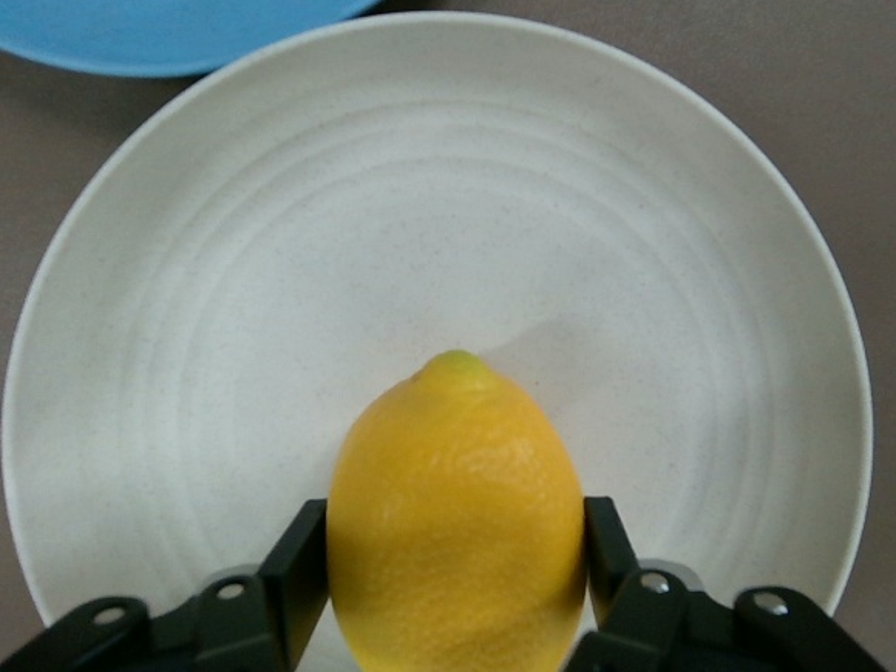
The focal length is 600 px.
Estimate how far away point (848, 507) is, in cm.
15.9
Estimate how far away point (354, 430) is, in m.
0.143
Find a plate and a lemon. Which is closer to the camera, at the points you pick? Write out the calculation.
Plate: pixel (465, 192), depth ≈ 17.1 cm
Lemon: pixel (458, 502), depth ≈ 12.4 cm
Comparison: 12.4 < 17.1
Closer: lemon
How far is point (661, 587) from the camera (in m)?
0.109
